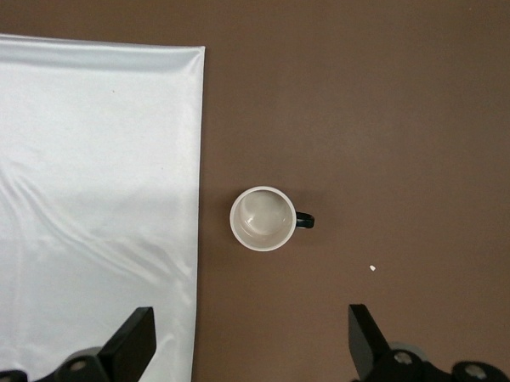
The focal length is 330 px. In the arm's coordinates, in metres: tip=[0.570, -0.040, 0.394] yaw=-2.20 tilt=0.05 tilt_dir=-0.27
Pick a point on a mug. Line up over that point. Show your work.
Mug: at (265, 218)
Where the gripper would land: (269, 209)
Gap right in the image ≈ -0.007 m
Gap up in the image ≈ -0.015 m
Image right, in the arm's axes = (cos(yaw), sin(yaw)) = (cos(-2.20), sin(-2.20)) = (-0.589, -0.808)
Image up, in the arm's axes = (-sin(yaw), cos(yaw)) = (0.808, -0.589)
Move = gap right × image right + gap up × image up = -0.007 × (-0.589, -0.808) + (-0.015) × (0.808, -0.589) = (-0.008, 0.014) m
Target = tip + move = (0.570, -0.040) + (-0.008, 0.014) = (0.562, -0.026) m
Length of the move = √((-0.008)² + 0.014²) = 0.016 m
Already lined up (within 0.02 m)? 0.016 < 0.02, so yes
